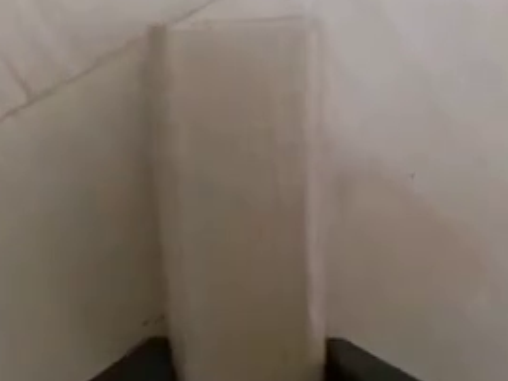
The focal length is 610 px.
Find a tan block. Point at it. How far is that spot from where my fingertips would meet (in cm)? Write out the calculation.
Where the fingertips would meet: pixel (250, 358), depth ~ 10.9 cm
Tan block: pixel (237, 251), depth ~ 8.9 cm
Ahead = object depth - fingertip depth = 8.9 - 10.9 = -2.0 cm
Right of the fingertips ~ -0.4 cm
Down from the fingertips ~ -1.9 cm
Distance = sqrt(ahead**2 + right**2 + down**2) = sqrt((-2.0)**2 + (-0.4)**2 + (-1.9)**2) = 2.8 cm
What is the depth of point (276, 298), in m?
0.091
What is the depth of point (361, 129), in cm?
9.7
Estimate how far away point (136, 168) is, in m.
0.099
